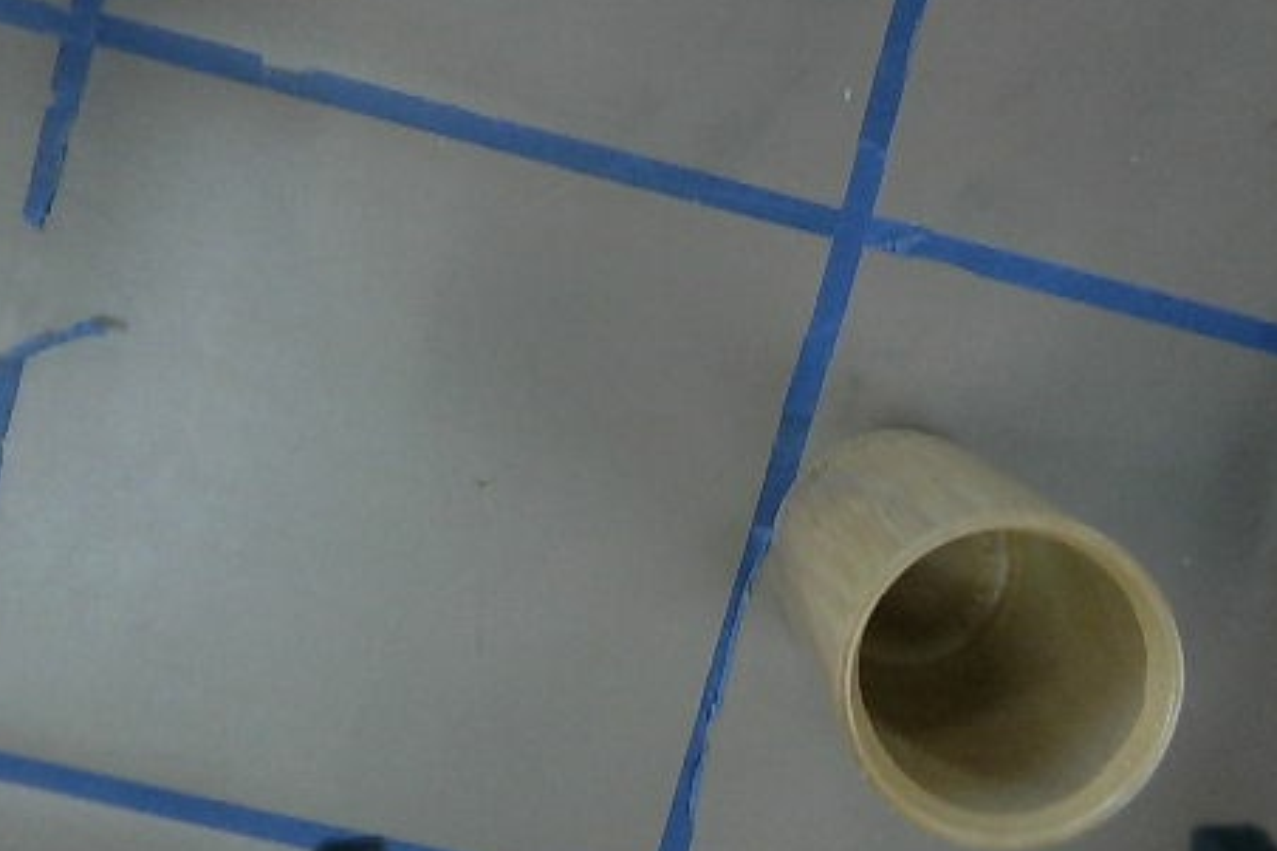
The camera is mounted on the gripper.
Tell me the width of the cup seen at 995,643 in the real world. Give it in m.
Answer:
0.077
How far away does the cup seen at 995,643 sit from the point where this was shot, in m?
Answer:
0.404
